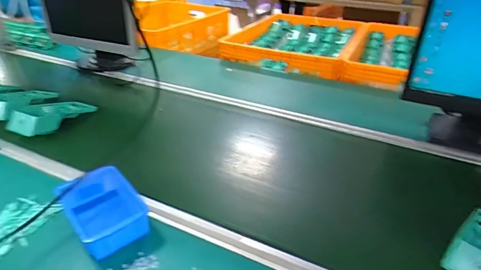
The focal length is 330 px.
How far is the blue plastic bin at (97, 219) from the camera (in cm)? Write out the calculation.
Edge pixels: (85, 174), (126, 245)
True size ~ 12.9 cm
Size in the image = sqrt((126 - 85)**2 + (245 - 174)**2) = 82 px
Depth = focal length * true size / size in the image = 330 * 12.9 / 82 = 51.9 cm
